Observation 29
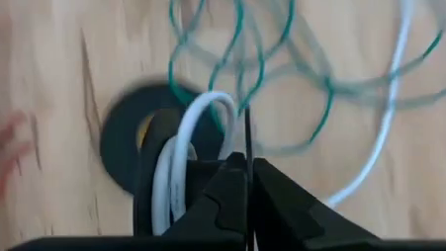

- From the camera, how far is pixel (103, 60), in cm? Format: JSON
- {"value_cm": 21.5}
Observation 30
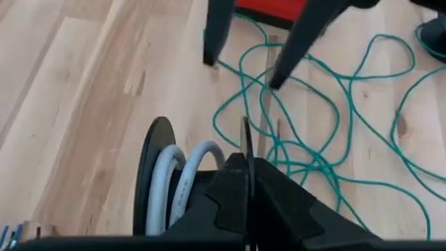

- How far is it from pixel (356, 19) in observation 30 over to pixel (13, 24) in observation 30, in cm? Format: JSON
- {"value_cm": 37.6}
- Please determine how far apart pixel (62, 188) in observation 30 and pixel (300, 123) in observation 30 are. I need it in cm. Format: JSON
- {"value_cm": 21.5}
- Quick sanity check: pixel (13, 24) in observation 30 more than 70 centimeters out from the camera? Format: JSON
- {"value": false}
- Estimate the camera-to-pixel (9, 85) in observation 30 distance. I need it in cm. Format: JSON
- {"value_cm": 29.8}
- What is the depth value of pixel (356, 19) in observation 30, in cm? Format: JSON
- {"value_cm": 36.2}
